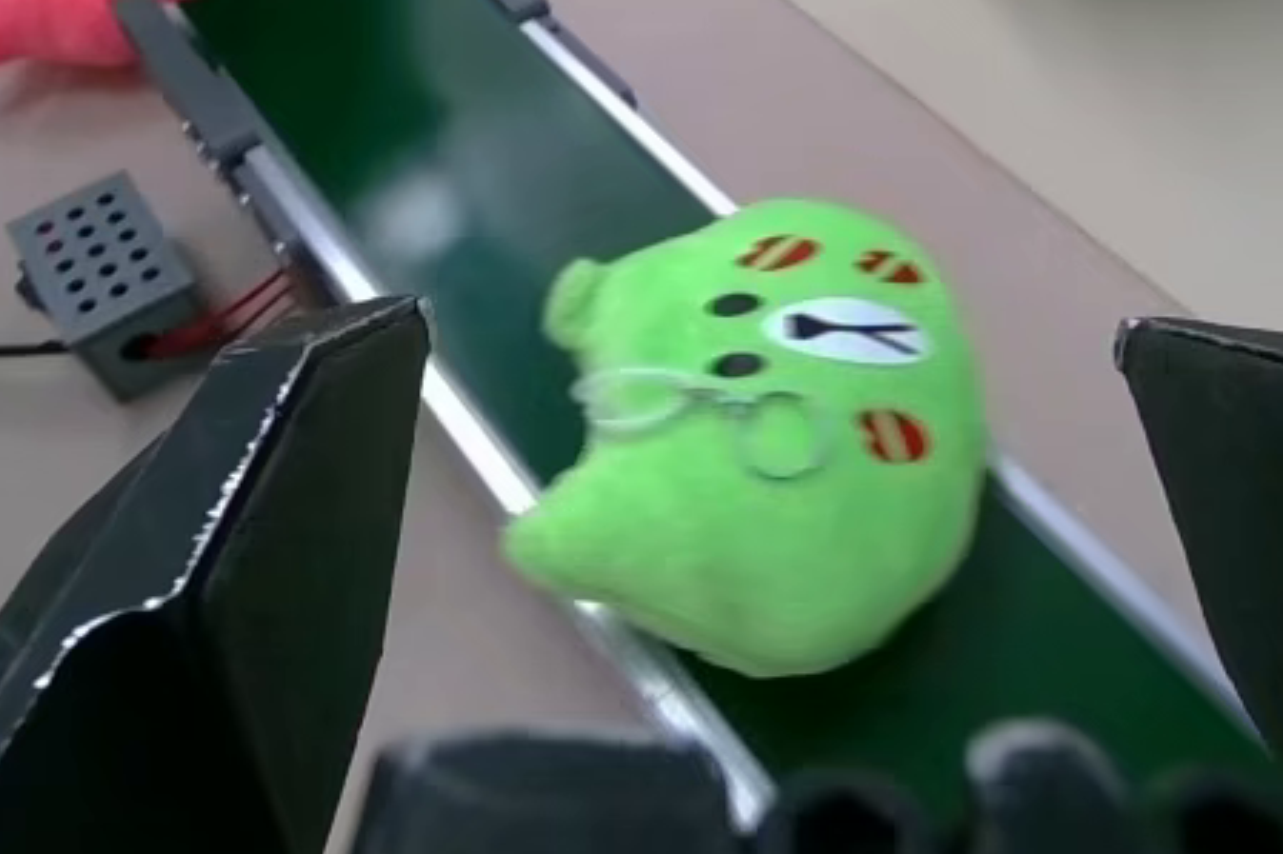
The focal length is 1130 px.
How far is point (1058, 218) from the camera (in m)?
0.38
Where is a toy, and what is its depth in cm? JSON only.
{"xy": [772, 489], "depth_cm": 21.2}
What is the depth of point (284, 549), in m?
0.07
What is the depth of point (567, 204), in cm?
31.2
